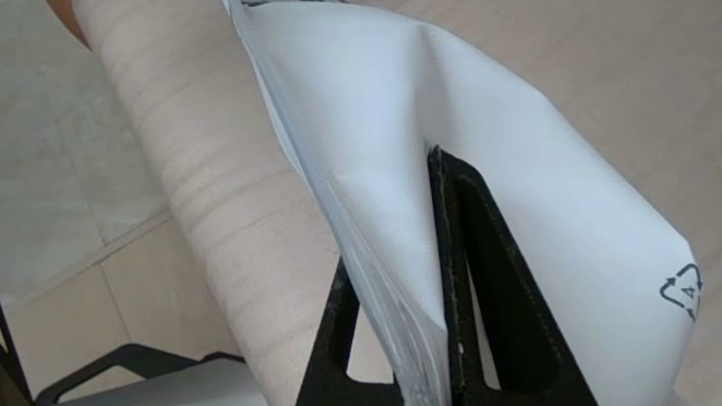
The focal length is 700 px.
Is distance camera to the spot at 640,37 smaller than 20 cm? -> nope
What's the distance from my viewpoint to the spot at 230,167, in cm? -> 31.9 cm
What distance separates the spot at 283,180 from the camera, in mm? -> 310 mm
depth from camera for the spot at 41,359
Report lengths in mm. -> 1177 mm
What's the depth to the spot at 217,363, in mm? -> 850 mm
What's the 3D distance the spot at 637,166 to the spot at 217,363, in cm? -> 66.9 cm
